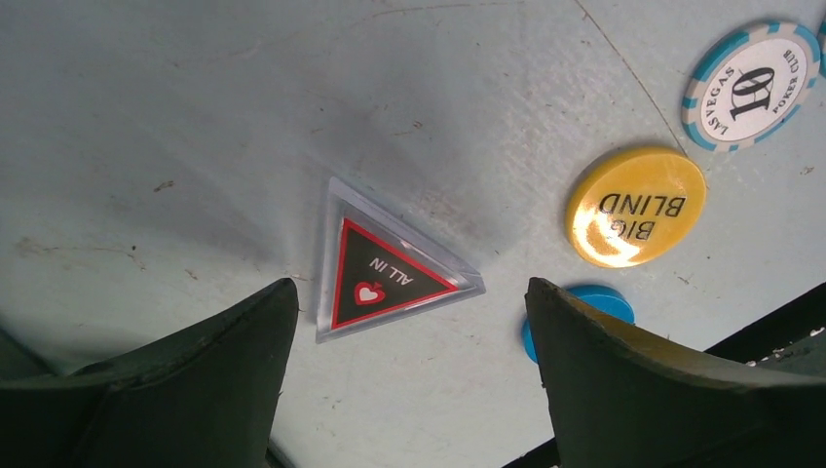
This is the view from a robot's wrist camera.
Right now, the yellow disc is 3 inches from the gripper tips.
